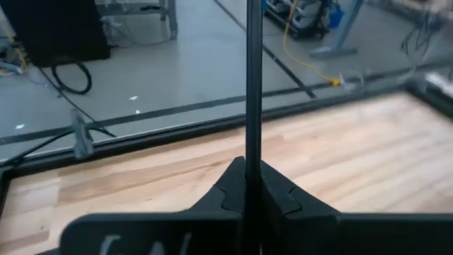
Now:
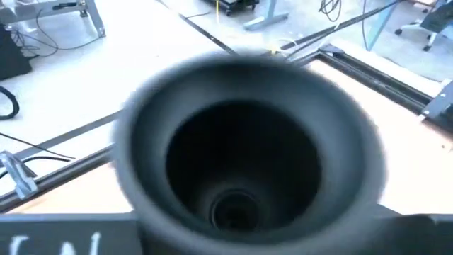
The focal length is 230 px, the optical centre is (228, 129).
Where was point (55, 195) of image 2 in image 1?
[107, 164]
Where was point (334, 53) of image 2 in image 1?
[428, 88]
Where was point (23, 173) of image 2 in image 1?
[84, 134]
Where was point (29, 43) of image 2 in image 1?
[114, 34]
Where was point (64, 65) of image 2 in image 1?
[136, 58]
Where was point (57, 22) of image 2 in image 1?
[140, 21]
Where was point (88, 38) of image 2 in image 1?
[161, 38]
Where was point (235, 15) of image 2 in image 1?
[302, 40]
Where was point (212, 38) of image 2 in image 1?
[275, 58]
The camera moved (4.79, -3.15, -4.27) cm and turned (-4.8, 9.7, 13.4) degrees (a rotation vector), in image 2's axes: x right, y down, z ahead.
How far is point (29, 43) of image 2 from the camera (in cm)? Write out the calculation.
Match in image 1: (114, 34)
Lens distortion: small
Corrected for the turn = (114, 34) rotated by (4.8, -9.7, -13.4) degrees = (30, 37)
Disparity in y = 37 − 43 = -6 px, too small to triangulate
Depth by eye ≈ 210.9 cm
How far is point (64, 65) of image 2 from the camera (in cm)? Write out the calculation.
Match in image 1: (136, 58)
Lens distortion: small
Corrected for the turn = (136, 58) rotated by (4.8, -9.7, -13.4) degrees = (65, 60)
Disparity in y = 60 − 65 = -5 px, too small to triangulate
Depth by eye ≈ 201.6 cm
